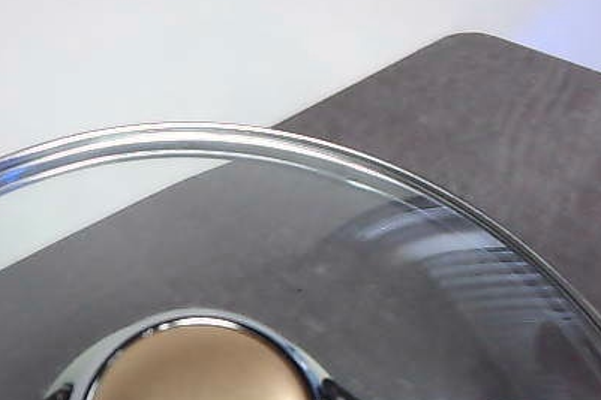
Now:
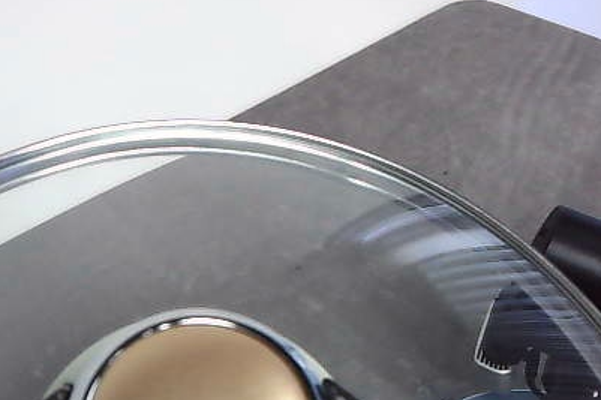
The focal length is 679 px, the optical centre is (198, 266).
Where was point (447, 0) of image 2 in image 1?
[444, 33]
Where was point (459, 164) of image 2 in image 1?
[457, 189]
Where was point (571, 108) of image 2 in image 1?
[566, 136]
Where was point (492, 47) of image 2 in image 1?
[488, 77]
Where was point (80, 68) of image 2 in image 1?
[88, 96]
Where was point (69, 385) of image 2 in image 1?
on the gripper
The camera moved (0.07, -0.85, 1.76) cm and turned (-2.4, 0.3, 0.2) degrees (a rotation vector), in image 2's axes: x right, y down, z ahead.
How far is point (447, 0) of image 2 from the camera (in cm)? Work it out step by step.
Match in image 1: (444, 33)
Lens distortion: small
With the camera's turn undone = (444, 33) rotated by (2.4, -0.3, -0.2) degrees = (443, 0)
Disparity in x = 443 - 447 = -4 px, too small to triangulate
Depth ~ 109.6 cm
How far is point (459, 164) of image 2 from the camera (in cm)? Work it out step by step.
Match in image 1: (457, 189)
Lens distortion: small
With the camera's turn undone = (457, 189) rotated by (2.4, -0.3, -0.2) degrees = (454, 159)
Disparity in x = 454 - 459 = -5 px, too small to triangulate
Depth ~ 83.2 cm
